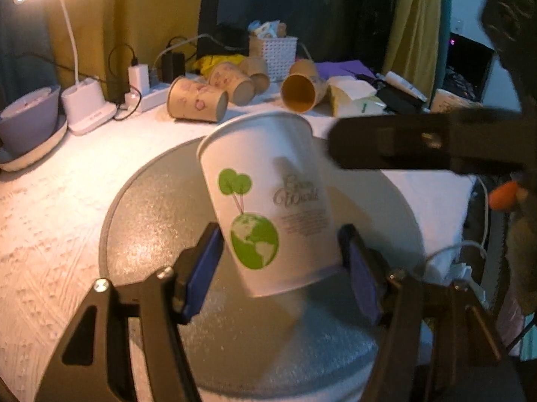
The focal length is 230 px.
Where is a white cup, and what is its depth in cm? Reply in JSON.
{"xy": [267, 190], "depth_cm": 10.2}
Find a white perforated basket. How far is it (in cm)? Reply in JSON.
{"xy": [277, 52], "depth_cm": 50.7}
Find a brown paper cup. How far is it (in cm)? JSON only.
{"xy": [191, 100], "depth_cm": 31.4}
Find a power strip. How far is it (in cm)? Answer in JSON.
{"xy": [158, 93], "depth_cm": 38.7}
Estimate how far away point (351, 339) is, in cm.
11.8
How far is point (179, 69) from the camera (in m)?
0.421
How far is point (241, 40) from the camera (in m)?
0.609
